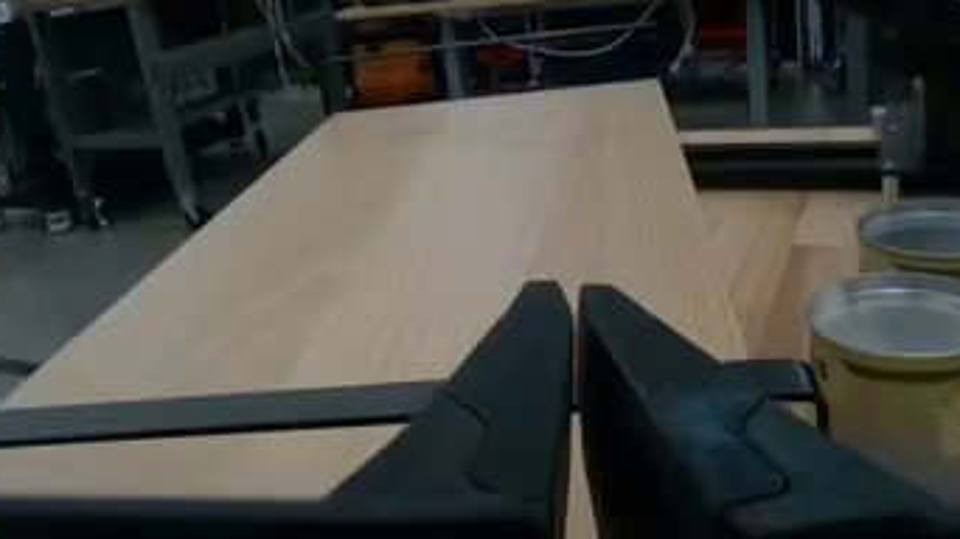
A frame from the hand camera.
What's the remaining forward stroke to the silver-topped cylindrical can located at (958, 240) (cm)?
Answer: about 25.2 cm
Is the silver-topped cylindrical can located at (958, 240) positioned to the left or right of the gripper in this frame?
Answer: right
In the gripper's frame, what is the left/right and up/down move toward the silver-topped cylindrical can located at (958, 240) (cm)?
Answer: 17.9 cm right / 9.9 cm down
